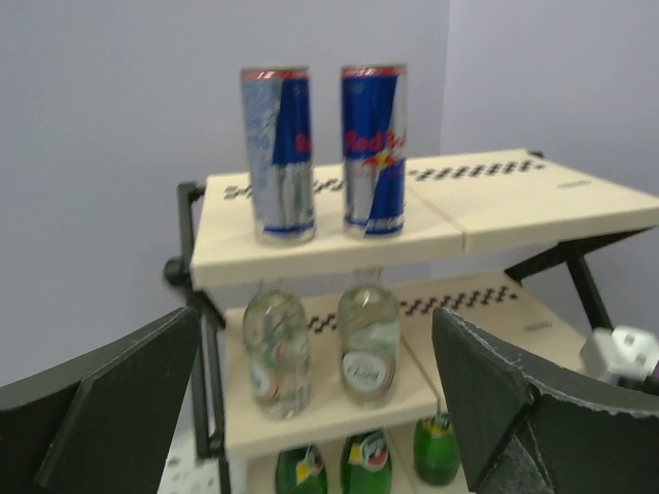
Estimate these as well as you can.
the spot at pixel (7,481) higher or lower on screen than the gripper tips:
Lower.
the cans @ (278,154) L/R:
Left.
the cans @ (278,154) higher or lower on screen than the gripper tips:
Higher.
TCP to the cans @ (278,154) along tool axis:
17.0 centimetres.
